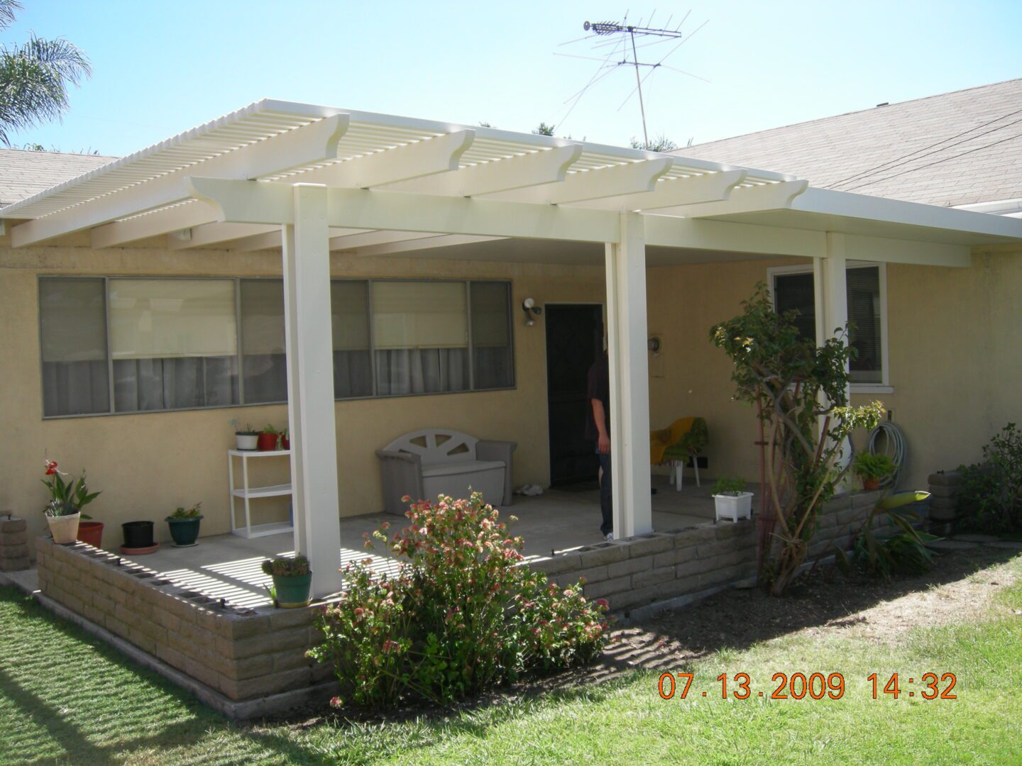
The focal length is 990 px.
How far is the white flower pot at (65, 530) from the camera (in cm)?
722.7
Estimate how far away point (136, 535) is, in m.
8.203
